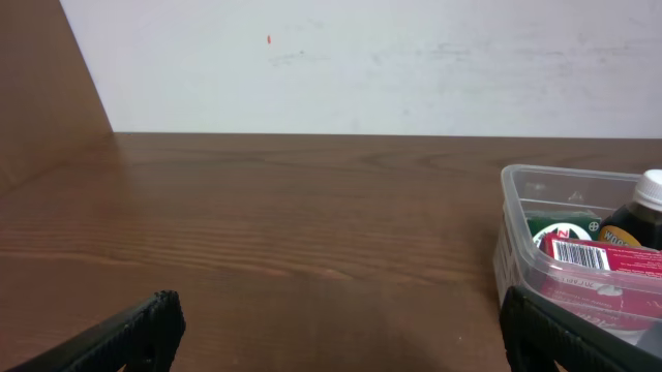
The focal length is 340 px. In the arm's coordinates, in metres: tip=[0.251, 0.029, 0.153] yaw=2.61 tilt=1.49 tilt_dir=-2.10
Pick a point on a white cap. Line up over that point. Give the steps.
White cap: pixel (647, 196)
Spot straight below the gripper: below the image
Offset right in the image ≈ 0.231 m
Offset up in the image ≈ 0.142 m
Image right, in the arm's axes = (cos(yaw), sin(yaw)) = (cos(2.61), sin(2.61)) = (-0.862, 0.507)
Image up, in the arm's axes = (-sin(yaw), cos(yaw)) = (-0.507, -0.862)
Move = offset right × image right + offset up × image up = 0.231 × (-0.862, 0.507) + 0.142 × (-0.507, -0.862) = (-0.271, -0.005) m
Target = tip + move = (0.251, 0.029) + (-0.271, -0.005) = (-0.020, 0.024) m
Length of the move = √((-0.271)² + (-0.005)²) = 0.271 m
Lined up before the move (within 0.02 m)? 0.271 ≥ 0.02, so no
